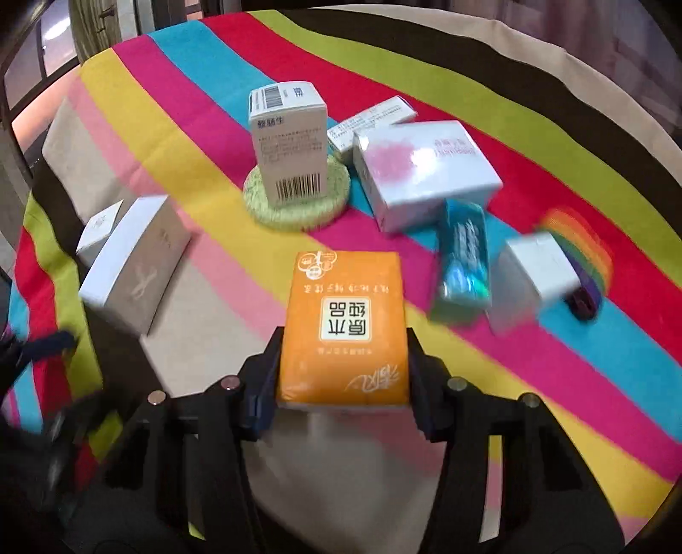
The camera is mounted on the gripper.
What is the depth value of the surface at [500, 292] in millimetres? No need to be exact. ~118 mm
Estimate the distance from the camera to the barcode box at [292, 145]. In millimetres, please. No need to be exact. ~129 mm
Check whether the distance from the camera to the striped tablecloth at [533, 362] is below 50 mm. No
